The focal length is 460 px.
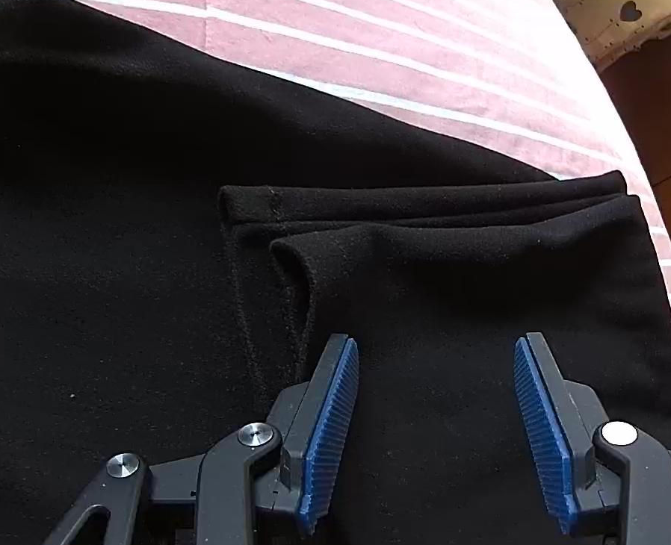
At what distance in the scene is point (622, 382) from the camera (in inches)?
7.41

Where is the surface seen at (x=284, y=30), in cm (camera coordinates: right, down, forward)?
(-2.7, -10.7, 18.7)

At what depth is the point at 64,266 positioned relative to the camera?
109 millimetres

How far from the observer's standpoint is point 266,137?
0.467 ft

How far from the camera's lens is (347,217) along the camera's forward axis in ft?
0.505

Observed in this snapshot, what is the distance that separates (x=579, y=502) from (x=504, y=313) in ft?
0.375

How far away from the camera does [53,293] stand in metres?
0.105

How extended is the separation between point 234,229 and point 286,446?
71 mm

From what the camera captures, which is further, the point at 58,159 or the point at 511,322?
the point at 511,322

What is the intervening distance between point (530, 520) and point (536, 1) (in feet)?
1.505

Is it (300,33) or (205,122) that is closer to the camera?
(205,122)

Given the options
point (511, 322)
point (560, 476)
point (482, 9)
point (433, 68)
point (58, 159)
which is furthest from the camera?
point (482, 9)

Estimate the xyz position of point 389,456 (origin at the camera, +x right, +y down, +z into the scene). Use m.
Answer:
(0.014, 0.055, 0.130)

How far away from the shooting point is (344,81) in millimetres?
195

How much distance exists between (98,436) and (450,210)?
14.4cm

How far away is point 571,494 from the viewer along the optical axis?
66mm

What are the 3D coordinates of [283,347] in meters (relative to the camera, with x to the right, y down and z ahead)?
(-0.015, 0.021, 0.130)

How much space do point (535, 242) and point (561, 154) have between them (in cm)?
14.1

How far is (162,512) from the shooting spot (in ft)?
0.244

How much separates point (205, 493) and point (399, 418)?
7.9cm

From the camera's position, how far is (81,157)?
0.116 meters

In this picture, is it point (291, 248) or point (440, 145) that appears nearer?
point (291, 248)

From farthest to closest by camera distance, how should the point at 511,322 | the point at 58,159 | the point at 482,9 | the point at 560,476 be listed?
the point at 482,9
the point at 511,322
the point at 58,159
the point at 560,476
